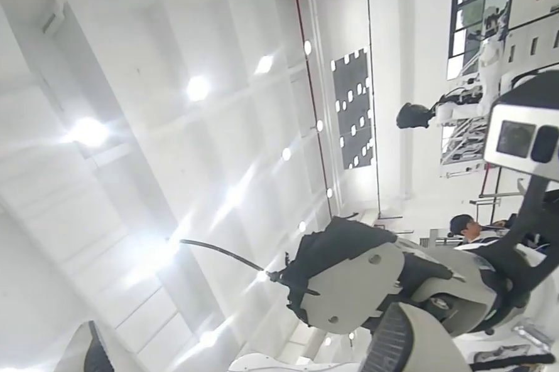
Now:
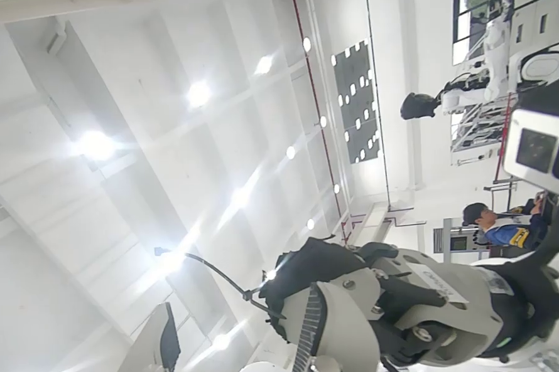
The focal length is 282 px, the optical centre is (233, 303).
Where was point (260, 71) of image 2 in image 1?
[260, 71]
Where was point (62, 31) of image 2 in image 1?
[60, 12]
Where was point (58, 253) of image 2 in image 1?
[45, 240]
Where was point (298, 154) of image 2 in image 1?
[293, 156]
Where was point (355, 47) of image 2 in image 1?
[354, 54]
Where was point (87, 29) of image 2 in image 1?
[86, 13]
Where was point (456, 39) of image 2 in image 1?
[451, 55]
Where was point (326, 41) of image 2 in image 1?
[327, 45]
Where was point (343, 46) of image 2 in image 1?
[342, 52]
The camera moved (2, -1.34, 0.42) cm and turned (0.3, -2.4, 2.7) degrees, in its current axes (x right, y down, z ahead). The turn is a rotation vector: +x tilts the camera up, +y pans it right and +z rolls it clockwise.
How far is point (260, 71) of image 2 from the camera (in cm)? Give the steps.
Same point in image 1: (260, 71)
Lens distortion: small
With the camera's turn undone = (260, 71) rotated by (-0.3, 2.4, -2.7) degrees = (261, 71)
Parallax in x = 261 - 260 = 1 px, too small to triangulate
Depth by eye ~ 570.5 cm
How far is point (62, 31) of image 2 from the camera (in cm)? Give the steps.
Same point in image 1: (60, 12)
Lens distortion: small
With the camera's turn undone = (60, 12) rotated by (-0.3, 2.4, -2.7) degrees = (64, 30)
Parallax in x = 64 - 62 = 2 px, too small to triangulate
Depth by eye ~ 394.5 cm
